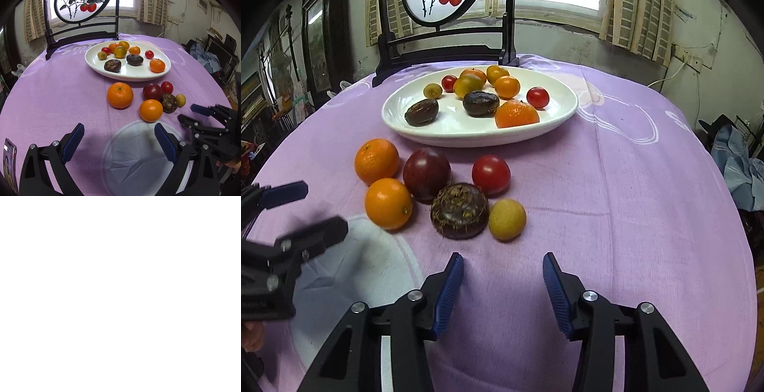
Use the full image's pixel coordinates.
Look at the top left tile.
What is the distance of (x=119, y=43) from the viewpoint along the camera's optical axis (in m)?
0.294

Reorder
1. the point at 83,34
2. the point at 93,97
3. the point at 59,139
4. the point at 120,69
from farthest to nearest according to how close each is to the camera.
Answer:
the point at 83,34 > the point at 120,69 > the point at 93,97 > the point at 59,139

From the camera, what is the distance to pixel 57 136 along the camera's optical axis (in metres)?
0.125

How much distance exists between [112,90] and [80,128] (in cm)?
7.7

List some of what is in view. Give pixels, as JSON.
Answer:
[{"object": "round painted panel", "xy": [78, 9]}]

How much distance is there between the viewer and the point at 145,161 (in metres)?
0.110

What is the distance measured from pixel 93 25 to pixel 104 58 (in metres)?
0.226

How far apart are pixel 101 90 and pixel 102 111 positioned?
5.0cm

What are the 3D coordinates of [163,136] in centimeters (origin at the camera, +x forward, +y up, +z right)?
(8.6, -4.0, 4.8)

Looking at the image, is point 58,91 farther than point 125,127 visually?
Yes

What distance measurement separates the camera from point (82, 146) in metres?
0.122

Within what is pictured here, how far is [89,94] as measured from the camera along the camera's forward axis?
184 millimetres

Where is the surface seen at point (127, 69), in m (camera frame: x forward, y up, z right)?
(0.233, 0.078, 0.022)

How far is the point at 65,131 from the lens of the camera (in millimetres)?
133

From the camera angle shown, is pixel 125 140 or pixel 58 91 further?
pixel 58 91

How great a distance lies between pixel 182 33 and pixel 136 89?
1358 millimetres

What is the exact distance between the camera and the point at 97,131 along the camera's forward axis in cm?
13.8

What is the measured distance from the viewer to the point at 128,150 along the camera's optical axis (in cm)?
12.2
